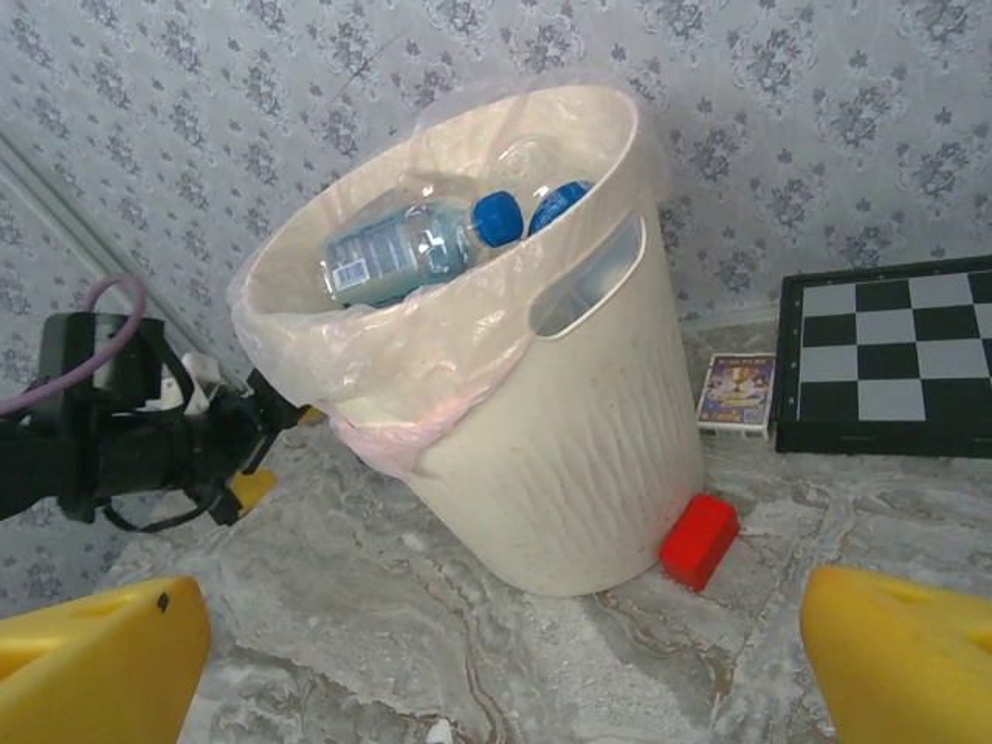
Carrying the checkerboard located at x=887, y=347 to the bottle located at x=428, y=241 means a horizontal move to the left in the frame.
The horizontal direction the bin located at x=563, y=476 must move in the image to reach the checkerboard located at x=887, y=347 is right.
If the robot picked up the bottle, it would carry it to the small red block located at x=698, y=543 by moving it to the right in the frame.
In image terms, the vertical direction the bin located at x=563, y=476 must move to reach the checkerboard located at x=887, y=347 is up.
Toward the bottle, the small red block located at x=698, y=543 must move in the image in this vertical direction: up.
